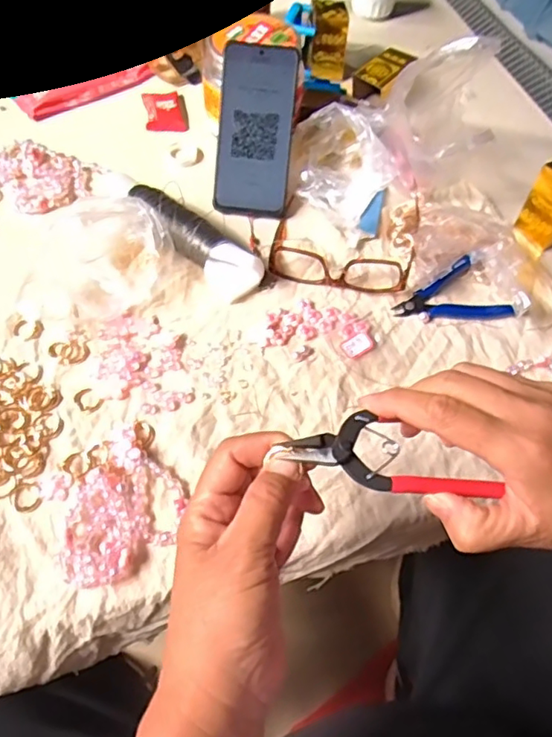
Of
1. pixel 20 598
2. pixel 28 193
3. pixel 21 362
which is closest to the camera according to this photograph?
pixel 20 598

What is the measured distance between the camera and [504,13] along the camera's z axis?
3.923ft

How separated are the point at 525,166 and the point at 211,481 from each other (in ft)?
1.840

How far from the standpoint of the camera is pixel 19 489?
42.7 cm

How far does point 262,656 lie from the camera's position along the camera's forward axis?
10.11 inches

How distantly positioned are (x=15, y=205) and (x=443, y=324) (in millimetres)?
442

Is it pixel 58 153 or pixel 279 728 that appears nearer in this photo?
pixel 58 153

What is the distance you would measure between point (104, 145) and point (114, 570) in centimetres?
46.1

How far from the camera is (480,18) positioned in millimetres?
1311

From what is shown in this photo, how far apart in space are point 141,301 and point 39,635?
27.8 centimetres

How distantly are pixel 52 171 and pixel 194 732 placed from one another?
1.786 feet

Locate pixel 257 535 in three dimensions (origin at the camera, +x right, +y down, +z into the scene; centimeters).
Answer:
(-0.9, 7.8, 26.5)

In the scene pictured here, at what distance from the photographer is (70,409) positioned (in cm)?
46.2

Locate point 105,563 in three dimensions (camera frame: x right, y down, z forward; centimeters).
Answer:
(-11.8, 13.5, 39.3)

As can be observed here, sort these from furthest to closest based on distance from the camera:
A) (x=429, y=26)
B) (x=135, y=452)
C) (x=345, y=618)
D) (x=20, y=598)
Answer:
(x=345, y=618) → (x=429, y=26) → (x=135, y=452) → (x=20, y=598)

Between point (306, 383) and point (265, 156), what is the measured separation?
0.243m

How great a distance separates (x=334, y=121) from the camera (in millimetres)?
599

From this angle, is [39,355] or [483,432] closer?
[483,432]

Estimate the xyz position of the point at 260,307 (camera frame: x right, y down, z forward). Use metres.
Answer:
(-0.015, -0.056, 0.521)

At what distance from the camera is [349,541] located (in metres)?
0.426

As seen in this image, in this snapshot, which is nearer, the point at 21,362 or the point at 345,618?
the point at 21,362

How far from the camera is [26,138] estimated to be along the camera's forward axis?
62.0 centimetres

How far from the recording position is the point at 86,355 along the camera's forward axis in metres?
0.487
